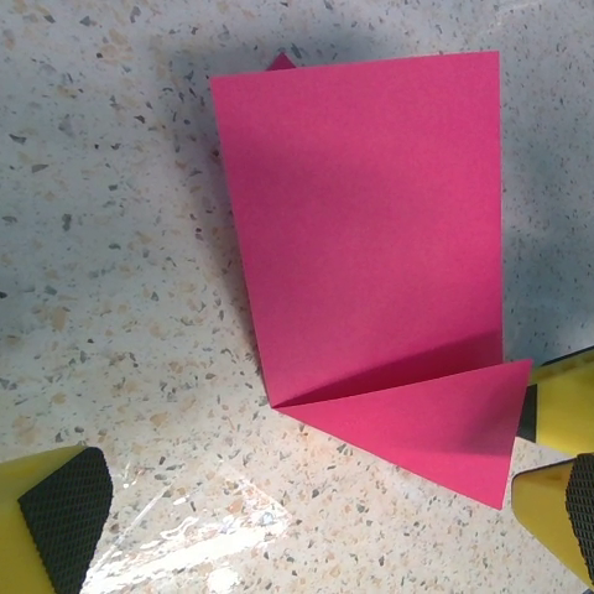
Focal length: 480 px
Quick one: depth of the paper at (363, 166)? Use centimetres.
Approximately 14.3 cm.
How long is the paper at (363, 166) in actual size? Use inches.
It comes to about 5.3 in.
